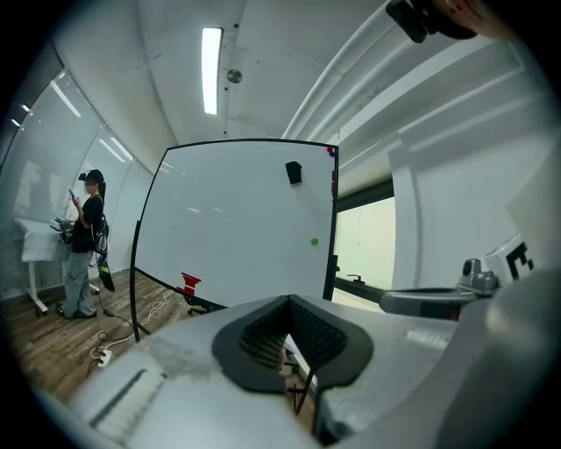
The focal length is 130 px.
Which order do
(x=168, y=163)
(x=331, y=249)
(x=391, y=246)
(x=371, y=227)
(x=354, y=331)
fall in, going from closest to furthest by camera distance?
(x=354, y=331) → (x=331, y=249) → (x=168, y=163) → (x=391, y=246) → (x=371, y=227)

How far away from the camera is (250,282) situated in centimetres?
52.9

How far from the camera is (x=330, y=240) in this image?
0.539 metres

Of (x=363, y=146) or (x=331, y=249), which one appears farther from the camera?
(x=363, y=146)

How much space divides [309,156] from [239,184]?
0.378 meters

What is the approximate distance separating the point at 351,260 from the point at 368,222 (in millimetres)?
382

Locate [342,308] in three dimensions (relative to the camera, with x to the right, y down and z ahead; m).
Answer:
(0.042, 0.059, 0.081)

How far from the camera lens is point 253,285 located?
0.527m

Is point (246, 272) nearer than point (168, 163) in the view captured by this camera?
Yes

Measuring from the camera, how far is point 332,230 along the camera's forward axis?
547 mm

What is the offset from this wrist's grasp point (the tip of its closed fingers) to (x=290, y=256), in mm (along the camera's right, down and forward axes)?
(25, 73, 430)

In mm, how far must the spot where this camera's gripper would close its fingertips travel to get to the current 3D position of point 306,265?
442

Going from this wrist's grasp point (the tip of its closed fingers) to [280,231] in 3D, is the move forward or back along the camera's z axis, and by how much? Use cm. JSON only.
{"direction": "forward", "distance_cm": 45.1}

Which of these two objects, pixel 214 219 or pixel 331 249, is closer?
pixel 331 249

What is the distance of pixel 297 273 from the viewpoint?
52.6 centimetres

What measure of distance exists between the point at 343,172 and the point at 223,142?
0.873 metres

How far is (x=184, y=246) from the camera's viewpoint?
576 mm

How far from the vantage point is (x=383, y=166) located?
2.375 feet

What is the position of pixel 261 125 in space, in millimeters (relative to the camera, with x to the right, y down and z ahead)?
(-390, -1864, 2094)

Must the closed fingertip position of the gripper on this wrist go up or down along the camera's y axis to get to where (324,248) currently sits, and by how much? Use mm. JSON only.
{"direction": "down", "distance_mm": 41}

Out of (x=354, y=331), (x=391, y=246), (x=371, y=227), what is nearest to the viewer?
(x=354, y=331)

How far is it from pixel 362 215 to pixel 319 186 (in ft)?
2.311

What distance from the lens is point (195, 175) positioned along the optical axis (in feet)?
2.112

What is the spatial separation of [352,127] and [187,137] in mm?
3693

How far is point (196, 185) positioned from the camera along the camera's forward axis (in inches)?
24.84

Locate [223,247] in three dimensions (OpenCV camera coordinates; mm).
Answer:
(-269, 98, 563)

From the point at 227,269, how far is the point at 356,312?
1.886 ft
